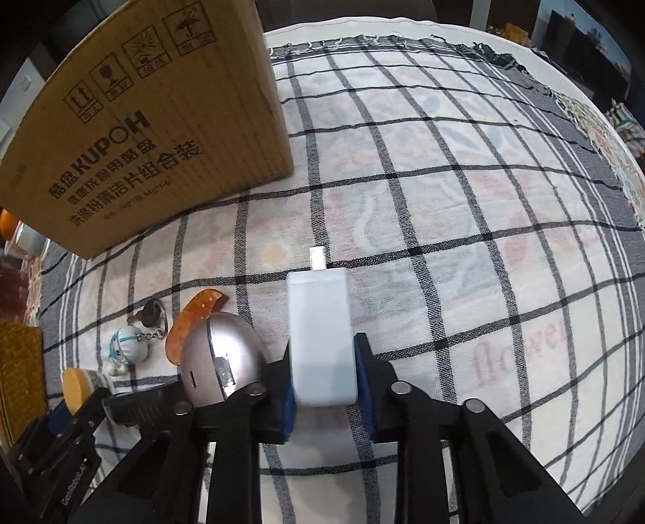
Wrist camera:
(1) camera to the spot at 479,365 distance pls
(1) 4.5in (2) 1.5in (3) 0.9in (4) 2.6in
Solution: 1
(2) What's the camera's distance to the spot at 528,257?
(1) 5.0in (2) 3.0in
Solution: 1
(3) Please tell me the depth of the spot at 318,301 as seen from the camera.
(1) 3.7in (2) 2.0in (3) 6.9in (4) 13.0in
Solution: 1
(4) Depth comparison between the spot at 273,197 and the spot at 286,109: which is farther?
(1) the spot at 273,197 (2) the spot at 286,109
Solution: 2
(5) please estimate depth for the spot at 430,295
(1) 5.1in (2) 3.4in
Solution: 1
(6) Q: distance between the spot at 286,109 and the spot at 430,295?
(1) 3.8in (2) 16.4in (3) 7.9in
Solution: 3
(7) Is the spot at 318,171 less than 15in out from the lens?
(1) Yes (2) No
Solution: 1
